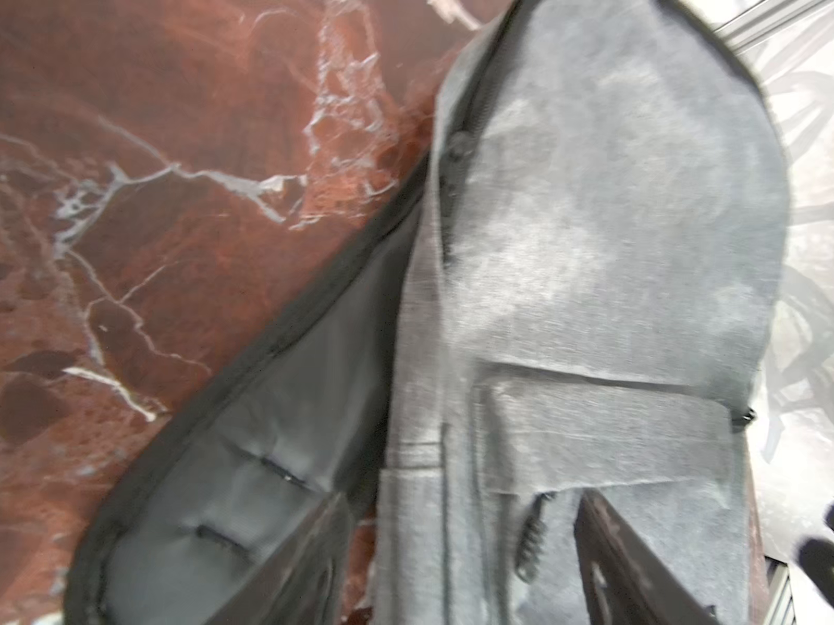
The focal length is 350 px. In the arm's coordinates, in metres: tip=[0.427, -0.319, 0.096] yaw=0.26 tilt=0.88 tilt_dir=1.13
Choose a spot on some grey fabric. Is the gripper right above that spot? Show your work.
Grey fabric: at (581, 344)
Where the gripper would land: (380, 468)
Offset right in the picture ≈ 0.103 m
Offset up in the picture ≈ 0.047 m
Picture right, in the arm's axes = (cos(yaw), sin(yaw)) = (cos(0.26), sin(0.26)) = (0.966, 0.257)
Picture up, in the arm's axes = (-sin(yaw), cos(yaw)) = (-0.257, 0.966)
Move = offset right × picture right + offset up × picture up = 0.103 × (0.966, 0.257) + 0.047 × (-0.257, 0.966) = (0.087, 0.072) m
Target = tip + move = (0.427, -0.319) + (0.087, 0.072) = (0.514, -0.247) m
Distance to move = √(0.087² + 0.072²) = 0.113 m
Lined up (within 0.02 m)? 0.113 ≥ 0.02, so no
